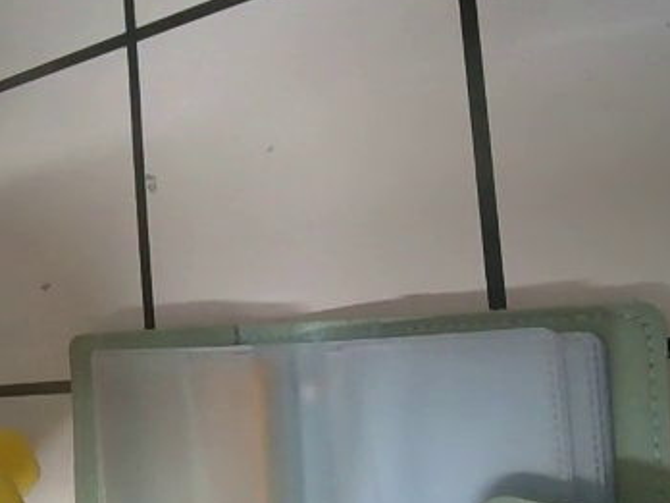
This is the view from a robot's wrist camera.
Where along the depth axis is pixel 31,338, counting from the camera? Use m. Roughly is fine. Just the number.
0.24
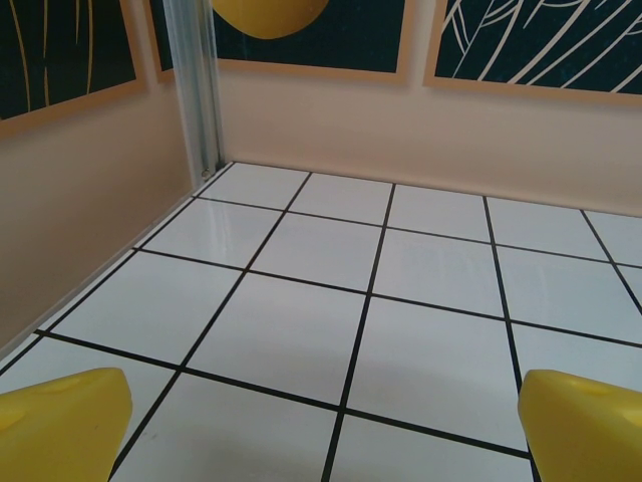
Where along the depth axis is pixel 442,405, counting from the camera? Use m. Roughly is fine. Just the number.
0.22
